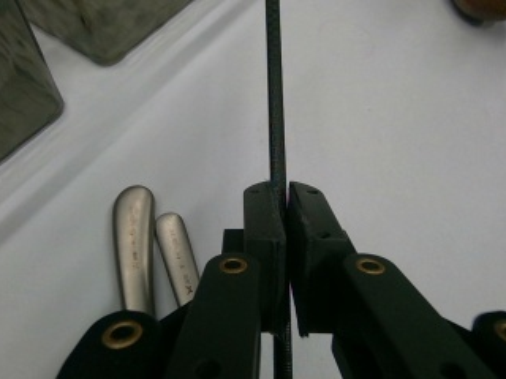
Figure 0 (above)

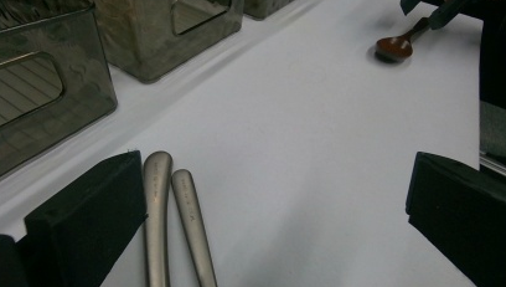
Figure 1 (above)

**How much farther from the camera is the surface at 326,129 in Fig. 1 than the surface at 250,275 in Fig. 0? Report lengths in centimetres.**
16.1 centimeters.

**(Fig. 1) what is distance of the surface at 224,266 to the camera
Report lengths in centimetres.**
14.6 centimeters.

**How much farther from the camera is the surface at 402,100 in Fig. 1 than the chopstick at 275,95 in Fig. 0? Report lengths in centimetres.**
15.9 centimeters.

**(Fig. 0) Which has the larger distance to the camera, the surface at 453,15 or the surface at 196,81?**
The surface at 453,15.

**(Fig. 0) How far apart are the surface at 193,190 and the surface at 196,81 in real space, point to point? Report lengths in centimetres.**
7.2 centimeters.

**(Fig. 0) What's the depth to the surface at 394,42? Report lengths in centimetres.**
24.3 centimeters.

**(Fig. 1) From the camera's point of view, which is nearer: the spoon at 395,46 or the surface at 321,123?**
The surface at 321,123.

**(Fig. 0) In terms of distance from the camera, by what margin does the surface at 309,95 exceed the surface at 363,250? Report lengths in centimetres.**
4.1 centimeters.

